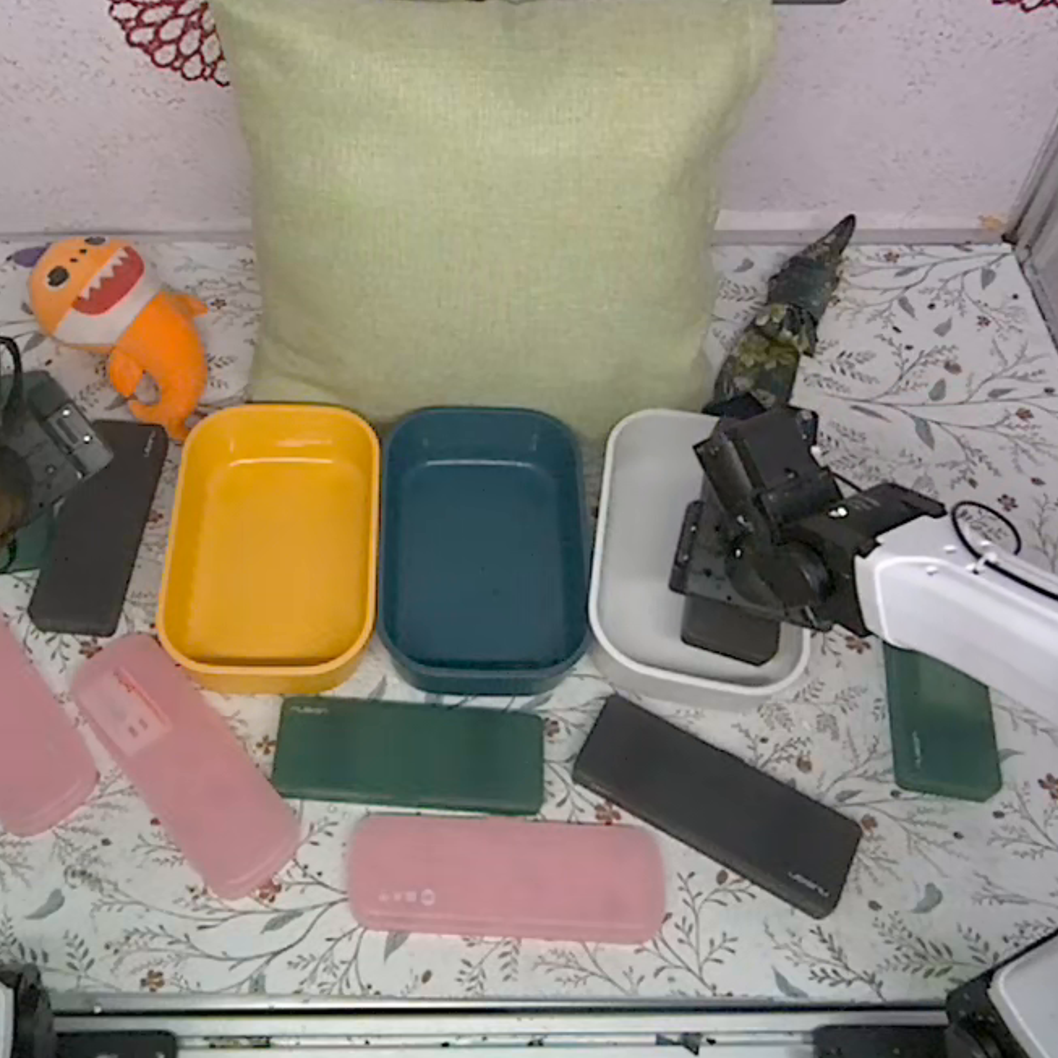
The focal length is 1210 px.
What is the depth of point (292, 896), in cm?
83.5
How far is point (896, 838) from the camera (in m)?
0.862
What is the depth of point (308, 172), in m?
0.930
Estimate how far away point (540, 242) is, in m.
0.923
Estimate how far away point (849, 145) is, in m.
1.201
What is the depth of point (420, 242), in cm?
92.9
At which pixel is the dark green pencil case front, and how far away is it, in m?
(464, 755), 0.895 m
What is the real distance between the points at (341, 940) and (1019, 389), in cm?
78.1
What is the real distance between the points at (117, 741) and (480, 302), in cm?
42.9
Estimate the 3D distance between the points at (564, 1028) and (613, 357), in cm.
48.2
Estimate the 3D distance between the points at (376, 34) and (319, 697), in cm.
50.3
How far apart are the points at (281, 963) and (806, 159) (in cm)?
88.7
